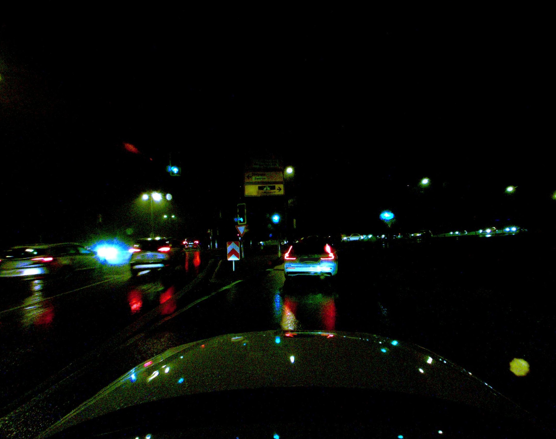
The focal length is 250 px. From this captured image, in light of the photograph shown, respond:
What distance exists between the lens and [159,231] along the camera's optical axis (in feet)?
33.4

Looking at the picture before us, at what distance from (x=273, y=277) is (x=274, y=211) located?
2910cm

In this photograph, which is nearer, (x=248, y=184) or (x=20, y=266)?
(x=20, y=266)

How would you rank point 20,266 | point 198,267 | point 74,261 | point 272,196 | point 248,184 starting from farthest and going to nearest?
point 272,196
point 248,184
point 198,267
point 74,261
point 20,266

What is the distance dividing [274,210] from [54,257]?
99.2 ft

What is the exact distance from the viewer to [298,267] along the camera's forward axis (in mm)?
7706

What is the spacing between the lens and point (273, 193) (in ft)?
51.8

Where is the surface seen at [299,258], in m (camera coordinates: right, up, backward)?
(0.66, -1.19, -7.66)

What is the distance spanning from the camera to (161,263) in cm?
999

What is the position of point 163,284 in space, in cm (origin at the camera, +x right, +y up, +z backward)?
(-444, -249, -985)

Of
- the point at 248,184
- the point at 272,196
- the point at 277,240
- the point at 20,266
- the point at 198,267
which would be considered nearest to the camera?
the point at 20,266

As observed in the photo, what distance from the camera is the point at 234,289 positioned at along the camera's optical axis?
7.23 metres

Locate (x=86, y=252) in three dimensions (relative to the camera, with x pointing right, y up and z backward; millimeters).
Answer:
(-7882, -1366, -10714)

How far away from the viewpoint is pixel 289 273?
776 cm

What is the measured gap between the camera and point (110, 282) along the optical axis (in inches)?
358

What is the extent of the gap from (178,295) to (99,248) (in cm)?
744

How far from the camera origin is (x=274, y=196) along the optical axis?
1792 centimetres

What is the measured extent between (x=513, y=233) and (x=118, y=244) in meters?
33.0

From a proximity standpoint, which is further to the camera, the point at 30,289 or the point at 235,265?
the point at 235,265

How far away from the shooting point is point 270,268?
1148 centimetres

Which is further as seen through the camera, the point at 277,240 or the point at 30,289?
the point at 277,240

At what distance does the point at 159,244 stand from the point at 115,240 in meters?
3.09

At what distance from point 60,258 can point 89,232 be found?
176 centimetres
